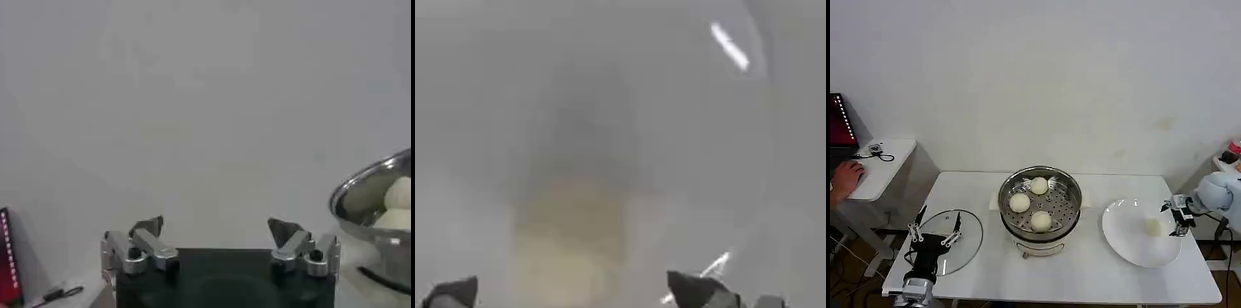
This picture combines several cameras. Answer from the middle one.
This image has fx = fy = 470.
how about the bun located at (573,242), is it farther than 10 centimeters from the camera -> Yes.
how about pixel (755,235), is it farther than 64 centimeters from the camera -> No.
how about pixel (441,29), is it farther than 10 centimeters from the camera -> Yes.
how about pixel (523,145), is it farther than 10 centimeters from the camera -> Yes.
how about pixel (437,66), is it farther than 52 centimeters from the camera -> No.
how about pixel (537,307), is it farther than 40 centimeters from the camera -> No.
